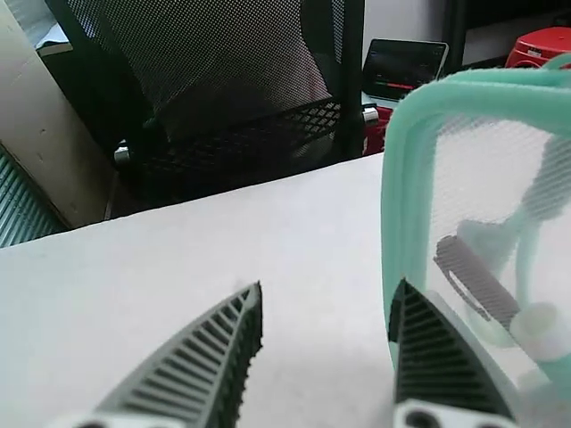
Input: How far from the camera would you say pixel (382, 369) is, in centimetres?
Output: 26.7 cm
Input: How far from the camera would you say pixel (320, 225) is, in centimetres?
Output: 38.7 cm
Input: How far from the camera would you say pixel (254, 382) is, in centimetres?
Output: 27.2 cm
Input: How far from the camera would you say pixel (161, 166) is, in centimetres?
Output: 74.8 cm
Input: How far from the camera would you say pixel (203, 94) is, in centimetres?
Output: 70.1 cm
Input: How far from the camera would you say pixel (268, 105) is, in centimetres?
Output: 72.7 cm
